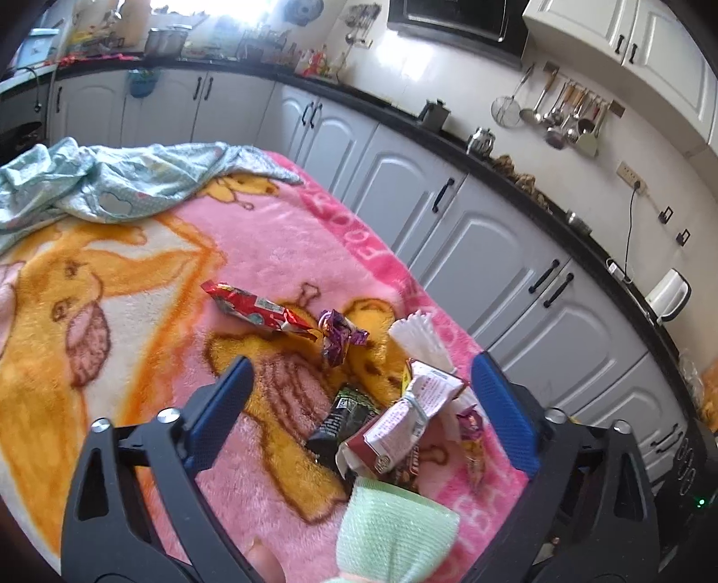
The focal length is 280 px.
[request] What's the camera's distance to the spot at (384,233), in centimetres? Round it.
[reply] 101 cm
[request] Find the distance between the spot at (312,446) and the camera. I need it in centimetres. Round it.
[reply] 16 cm
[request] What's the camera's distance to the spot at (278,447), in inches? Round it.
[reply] 6 in
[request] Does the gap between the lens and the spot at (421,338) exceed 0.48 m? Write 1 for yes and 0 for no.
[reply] 0
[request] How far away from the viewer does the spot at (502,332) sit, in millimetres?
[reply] 778 mm
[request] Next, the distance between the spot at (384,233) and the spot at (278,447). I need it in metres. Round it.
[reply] 0.91 m
